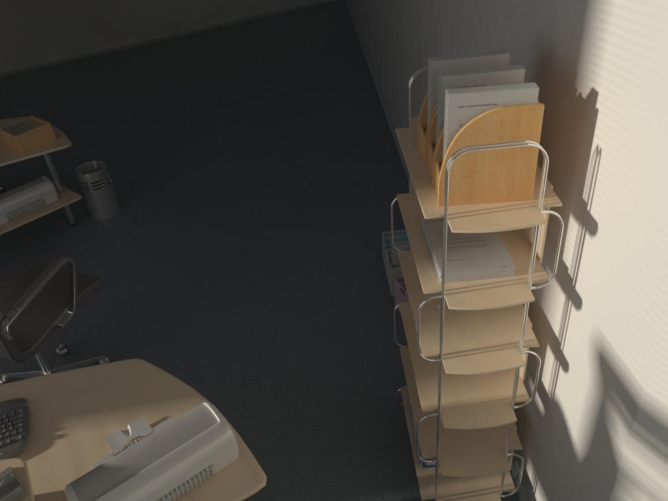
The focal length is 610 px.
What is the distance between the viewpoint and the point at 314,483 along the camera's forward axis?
2517 mm

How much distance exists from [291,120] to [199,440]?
4295mm

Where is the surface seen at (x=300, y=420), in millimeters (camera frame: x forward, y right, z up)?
(2789, -151, -774)

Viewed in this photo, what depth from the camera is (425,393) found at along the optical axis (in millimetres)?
2047

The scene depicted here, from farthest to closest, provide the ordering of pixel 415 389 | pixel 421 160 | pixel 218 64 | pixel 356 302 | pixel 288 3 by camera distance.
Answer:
pixel 288 3, pixel 218 64, pixel 356 302, pixel 415 389, pixel 421 160

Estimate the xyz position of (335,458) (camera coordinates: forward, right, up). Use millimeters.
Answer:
(2607, 6, -889)

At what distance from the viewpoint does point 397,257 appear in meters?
3.37

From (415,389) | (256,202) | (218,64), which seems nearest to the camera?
(415,389)

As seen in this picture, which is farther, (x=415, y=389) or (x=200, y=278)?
(x=200, y=278)

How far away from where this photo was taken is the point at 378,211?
13.8ft

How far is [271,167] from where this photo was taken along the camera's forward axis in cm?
486

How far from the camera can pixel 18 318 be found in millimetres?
2730

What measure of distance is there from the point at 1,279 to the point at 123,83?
14.5 ft

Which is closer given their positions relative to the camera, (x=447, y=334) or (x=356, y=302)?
(x=447, y=334)

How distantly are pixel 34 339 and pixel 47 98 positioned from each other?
4.83 m

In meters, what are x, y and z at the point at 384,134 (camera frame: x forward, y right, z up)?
(5.22, 0.43, 0.99)

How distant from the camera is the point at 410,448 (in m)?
2.62

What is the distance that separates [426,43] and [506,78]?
2.08m

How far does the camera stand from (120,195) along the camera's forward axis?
468 cm

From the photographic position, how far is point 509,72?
154 cm

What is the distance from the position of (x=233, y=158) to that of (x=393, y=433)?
303 centimetres

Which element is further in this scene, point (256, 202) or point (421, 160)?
point (256, 202)

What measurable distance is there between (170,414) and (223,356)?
124cm
